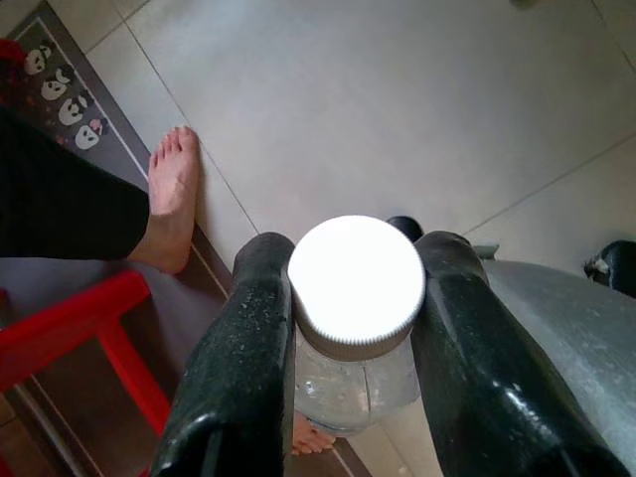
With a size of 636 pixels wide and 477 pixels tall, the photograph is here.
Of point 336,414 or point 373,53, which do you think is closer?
point 336,414

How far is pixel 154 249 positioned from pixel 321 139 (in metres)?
0.307

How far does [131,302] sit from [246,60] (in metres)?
0.434

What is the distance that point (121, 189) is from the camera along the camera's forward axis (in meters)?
0.530

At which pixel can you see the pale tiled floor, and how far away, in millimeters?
[397,110], 616 millimeters

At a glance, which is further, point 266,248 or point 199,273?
point 199,273

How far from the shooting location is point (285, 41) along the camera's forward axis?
0.631m

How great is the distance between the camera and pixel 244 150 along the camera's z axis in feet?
2.169

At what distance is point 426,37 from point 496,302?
625 millimetres

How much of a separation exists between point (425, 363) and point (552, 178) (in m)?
0.617

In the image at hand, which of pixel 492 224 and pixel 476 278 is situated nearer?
pixel 476 278

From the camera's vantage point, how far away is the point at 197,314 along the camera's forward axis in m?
0.695

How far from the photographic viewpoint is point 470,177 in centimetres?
61.2

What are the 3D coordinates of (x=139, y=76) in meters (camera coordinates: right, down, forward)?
(-0.305, -0.268, 0.674)

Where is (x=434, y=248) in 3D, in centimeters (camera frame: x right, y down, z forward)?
(2.7, 0.3, 9.4)

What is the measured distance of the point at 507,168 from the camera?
60.3 cm

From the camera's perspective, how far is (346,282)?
0.080 meters

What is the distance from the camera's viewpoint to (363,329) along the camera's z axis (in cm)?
7.6

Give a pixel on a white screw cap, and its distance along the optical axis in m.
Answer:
(357,288), 0.080 m
